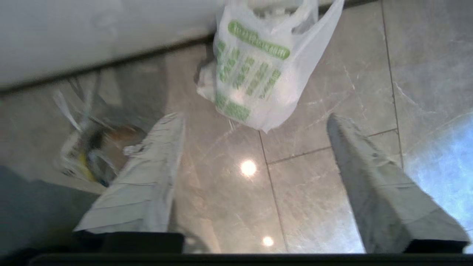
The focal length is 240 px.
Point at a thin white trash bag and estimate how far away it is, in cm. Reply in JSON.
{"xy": [268, 48], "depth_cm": 46.0}
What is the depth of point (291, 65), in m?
0.49
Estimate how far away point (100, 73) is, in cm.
62.4
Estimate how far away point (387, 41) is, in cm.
68.6
